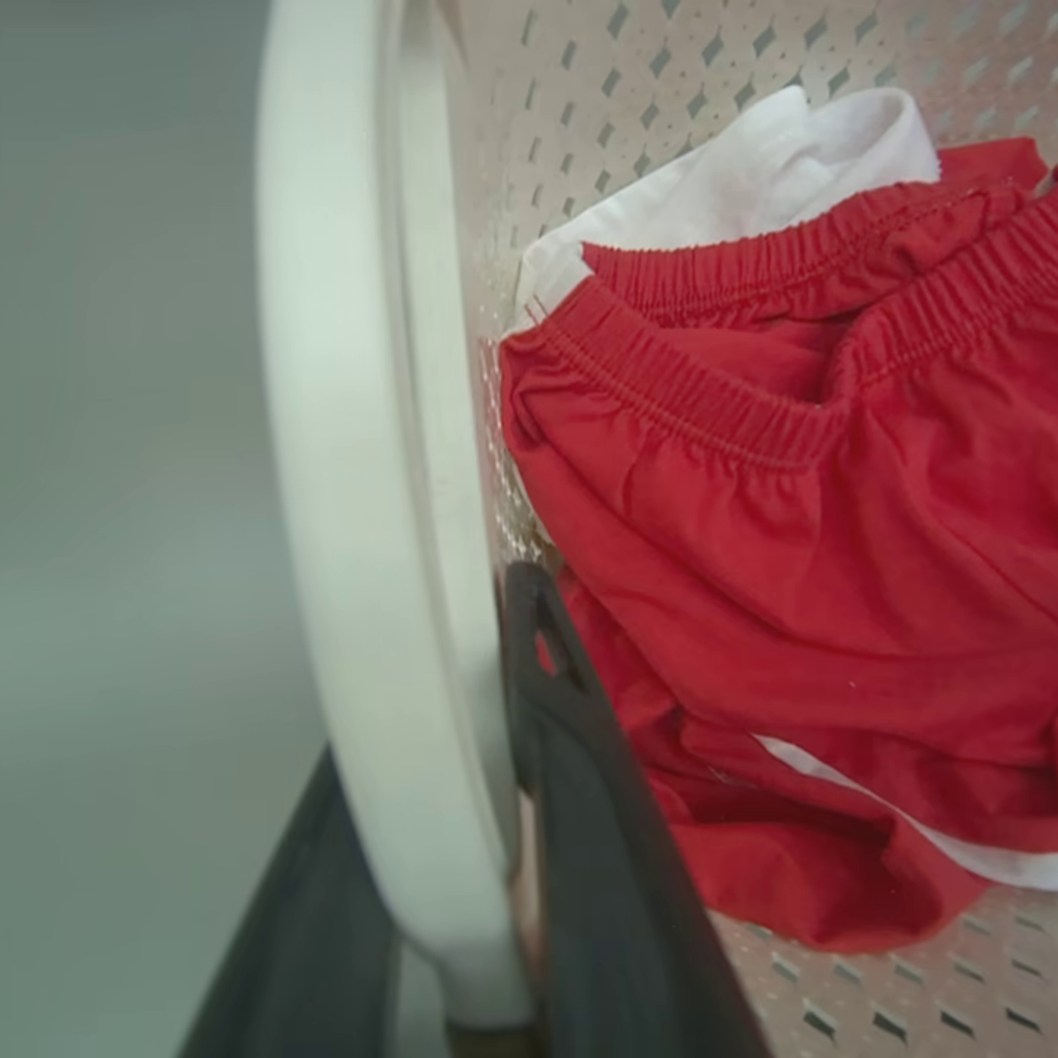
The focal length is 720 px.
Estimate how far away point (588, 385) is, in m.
0.164
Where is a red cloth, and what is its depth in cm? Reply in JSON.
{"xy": [926, 487], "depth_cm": 15.5}
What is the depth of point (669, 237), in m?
0.188
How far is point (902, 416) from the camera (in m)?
0.157
